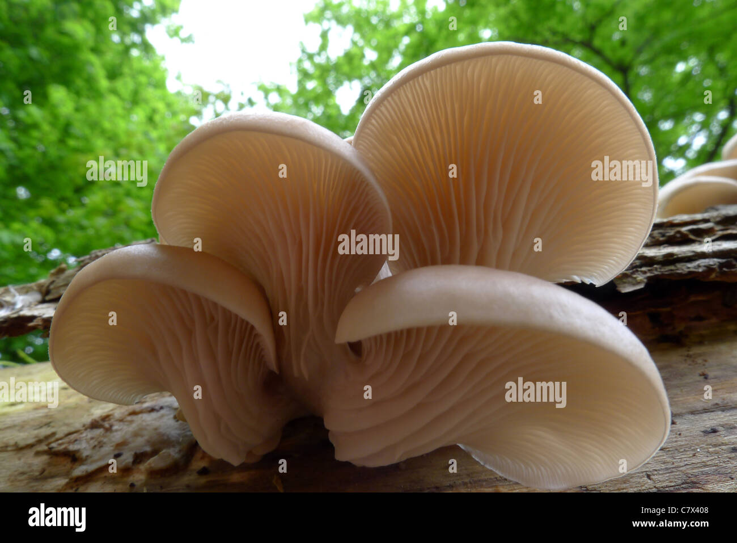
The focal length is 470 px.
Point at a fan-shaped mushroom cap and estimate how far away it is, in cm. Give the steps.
Location: (481, 369)
Endpoints: (336, 339), (669, 410)
Apparent size = √((669 − 336)² + (410 − 339)²) = 340 px
Real size ≈ 8.5 cm
Distance from the camera = focal length × real size / apparent size = 470 × 8.5 / 340 = 11.8 cm
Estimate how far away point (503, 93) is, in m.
0.115
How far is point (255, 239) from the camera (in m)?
0.134
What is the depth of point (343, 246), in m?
0.133
